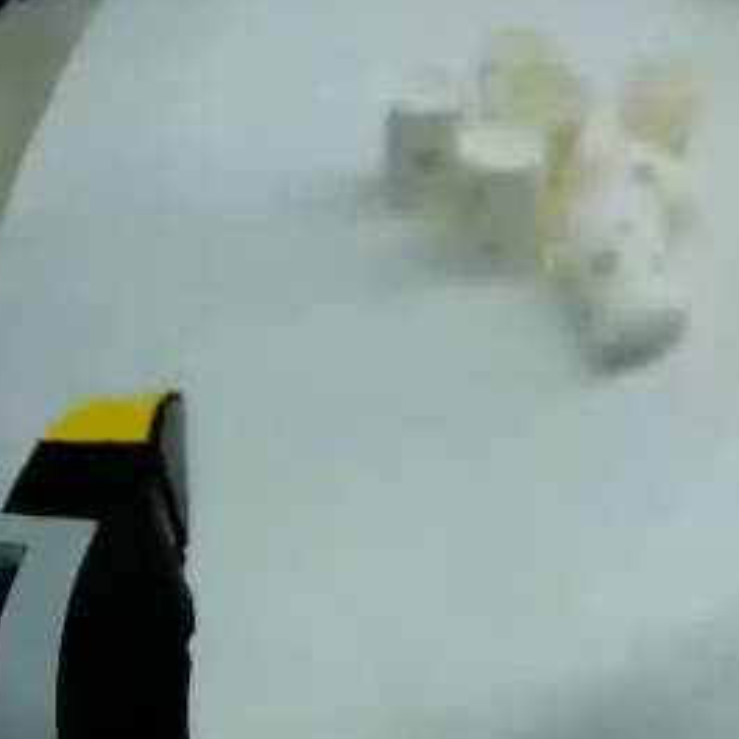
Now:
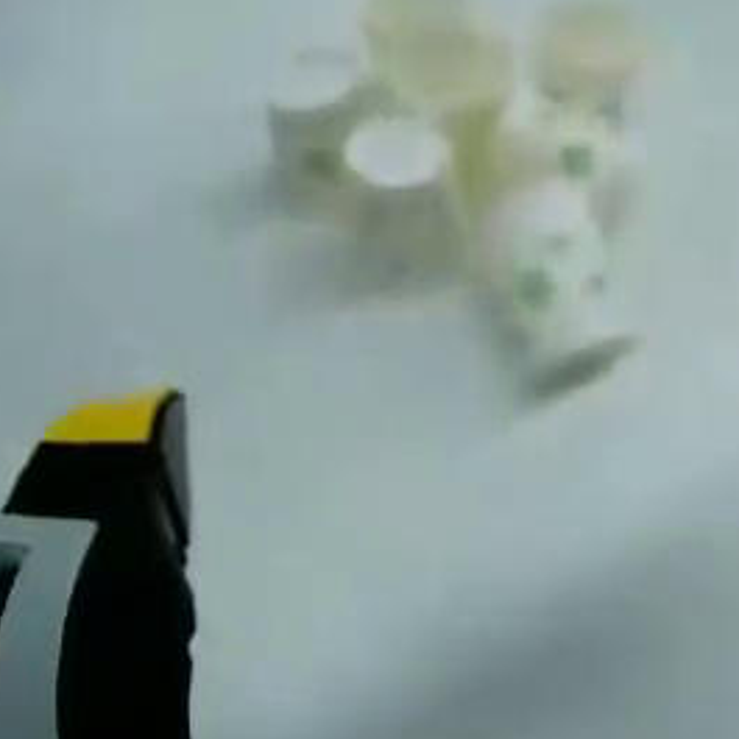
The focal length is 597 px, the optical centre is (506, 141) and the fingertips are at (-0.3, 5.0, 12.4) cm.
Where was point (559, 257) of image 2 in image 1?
[628, 239]
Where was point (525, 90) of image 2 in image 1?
[606, 116]
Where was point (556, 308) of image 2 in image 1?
[623, 280]
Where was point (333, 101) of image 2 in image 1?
[447, 109]
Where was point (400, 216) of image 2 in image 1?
[497, 201]
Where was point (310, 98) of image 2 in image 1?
[429, 104]
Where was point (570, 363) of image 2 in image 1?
[634, 337]
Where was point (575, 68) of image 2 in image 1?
[650, 104]
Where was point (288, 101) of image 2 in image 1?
[409, 105]
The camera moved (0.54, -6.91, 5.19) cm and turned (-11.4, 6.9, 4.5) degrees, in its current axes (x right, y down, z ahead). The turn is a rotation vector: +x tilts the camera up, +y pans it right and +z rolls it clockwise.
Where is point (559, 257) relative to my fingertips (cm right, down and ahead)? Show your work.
In image 1: (628, 239)
Lens distortion: small
With the camera's turn undone = (628, 239) rotated by (11.4, -6.9, -4.5) degrees = (556, 112)
Shift in y = 112 - 257 = -145 px
Pixels from centre = 112 - 141 = -29 px
Depth = (focal length × move down - pixels from centre × move ahead) / shift = (597 × (-6.91) - (-29) × 5.19) / (-145) = (-4125.27 - (-150.51)) / (-145) = -3974.76 / (-145) = 27.4 cm
Right of the camera = (x - centre x) × depth / focal length = (559 - 506) × 27.4 / 597 = 2.4 cm
Down from the camera = (y - centre y) × depth / focal length = (257 - 141) × 27.4 / 597 = 5.3 cm
Offset = (right, down, depth) - fingertips = (2.4, 5.3, 27.4) - (-0.3, 5.0, 12.4) = (2.7, 0.3, 15.0) cm
Between the fingers? no
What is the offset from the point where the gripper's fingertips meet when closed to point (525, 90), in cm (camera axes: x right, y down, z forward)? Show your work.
In image 1: (606, 116)
Lens distortion: small
With the camera's turn undone = (606, 116) rotated by (11.4, -6.9, -4.5) degrees = (528, -10)
Shift in y = -10 - 90 = -100 px
Pixels from centre = -10 - 141 = -151 px
Depth = (focal length × move down - pixels from centre × move ahead) / shift = (597 × (-6.91) - (-151) × 5.19) / (-100) = (-4125.27 - (-783.69)) / (-100) = -3341.58 / (-100) = 33.4 cm
Right of the camera = (x - centre x) × depth / focal length = (525 - 506) × 33.4 / 597 = 1.1 cm
Down from the camera = (y - centre y) × depth / focal length = (90 - 141) × 33.4 / 597 = -2.9 cm
Offset = (right, down, depth) - fingertips = (1.1, -2.9, 33.4) - (-0.3, 5.0, 12.4) = (1.4, -7.9, 21.0) cm
Between the fingers? no
